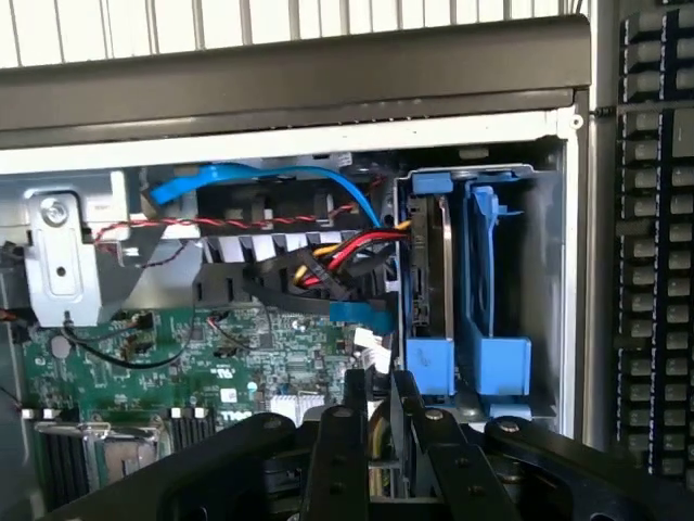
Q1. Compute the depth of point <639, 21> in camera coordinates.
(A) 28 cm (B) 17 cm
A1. (A) 28 cm

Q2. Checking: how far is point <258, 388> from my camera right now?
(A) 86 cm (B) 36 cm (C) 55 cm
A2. (B) 36 cm

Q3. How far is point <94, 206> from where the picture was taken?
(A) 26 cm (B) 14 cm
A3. (A) 26 cm

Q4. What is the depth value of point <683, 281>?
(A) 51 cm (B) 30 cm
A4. (B) 30 cm

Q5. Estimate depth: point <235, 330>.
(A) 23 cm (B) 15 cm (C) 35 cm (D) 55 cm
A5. (C) 35 cm

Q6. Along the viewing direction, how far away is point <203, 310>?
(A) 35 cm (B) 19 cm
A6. (A) 35 cm

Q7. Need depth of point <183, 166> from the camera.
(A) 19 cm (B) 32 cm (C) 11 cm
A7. (A) 19 cm

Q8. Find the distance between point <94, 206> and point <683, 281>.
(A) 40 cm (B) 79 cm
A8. (A) 40 cm

